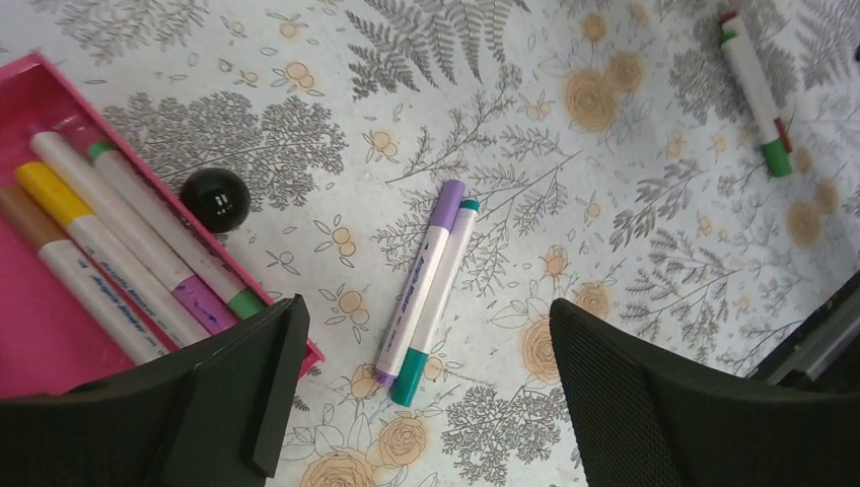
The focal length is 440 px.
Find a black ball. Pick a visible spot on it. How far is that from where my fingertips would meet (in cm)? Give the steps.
Where the fingertips would meet: pixel (425, 303), depth ≈ 14.9 cm
Black ball: pixel (213, 193), depth ≈ 19.4 cm
Ahead = object depth − fingertip depth = 19.4 − 14.9 = 4.5 cm
Right of the fingertips ≈ -9.6 cm
Down from the fingertips ≈ -4.3 cm
Total distance = √(ahead² + right² + down²) = √(4.5² + (-9.6)² + (-4.3)²) = 11.4 cm
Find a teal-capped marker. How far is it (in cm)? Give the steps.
Position in the image: (407, 383)
Opposite edges: (399, 403), (474, 200)
Size in pixels = √((474 − 399)² + (403 − 200)²) = 216 px
True size ≈ 12.2 cm
Depth = focal length × true size / size in pixels = 440 × 12.2 / 216 = 24.9 cm
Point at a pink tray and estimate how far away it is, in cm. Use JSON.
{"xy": [61, 354], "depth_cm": 19.1}
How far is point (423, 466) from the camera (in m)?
0.24
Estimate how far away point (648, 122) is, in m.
0.32
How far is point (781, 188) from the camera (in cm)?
35.4
